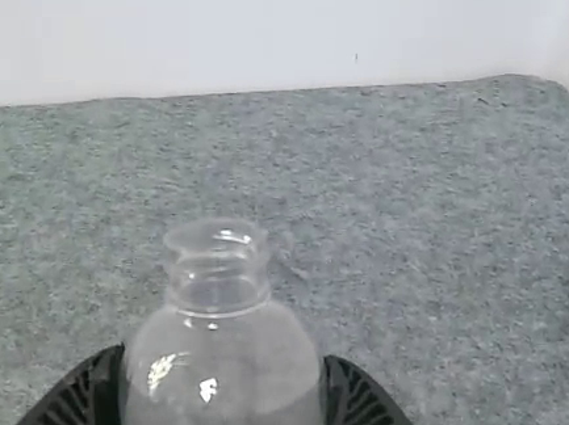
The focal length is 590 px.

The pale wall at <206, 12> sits four hundred twenty-nine millimetres from the camera.
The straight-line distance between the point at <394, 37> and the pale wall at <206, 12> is one hundred fifty millimetres.
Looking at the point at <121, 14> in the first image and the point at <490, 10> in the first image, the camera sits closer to the point at <121, 14> in the first image.
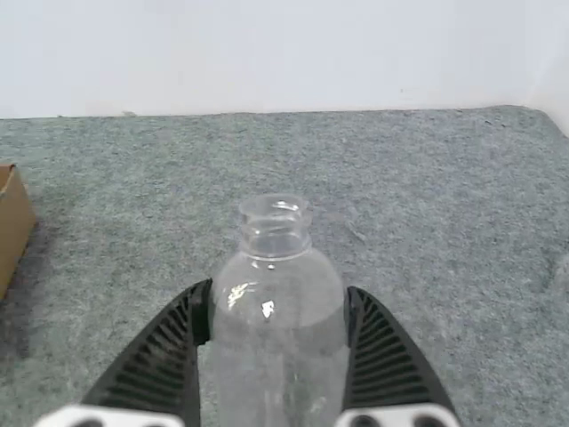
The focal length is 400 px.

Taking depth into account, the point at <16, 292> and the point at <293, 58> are three hundred twenty-five millimetres apart.
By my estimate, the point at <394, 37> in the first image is four hundred eighty-one millimetres from the camera.
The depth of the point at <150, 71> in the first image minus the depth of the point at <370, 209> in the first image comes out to eighty-five millimetres.
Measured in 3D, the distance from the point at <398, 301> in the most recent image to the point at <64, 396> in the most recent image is two hundred four millimetres.
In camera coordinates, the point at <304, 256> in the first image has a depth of three hundred twenty-three millimetres.
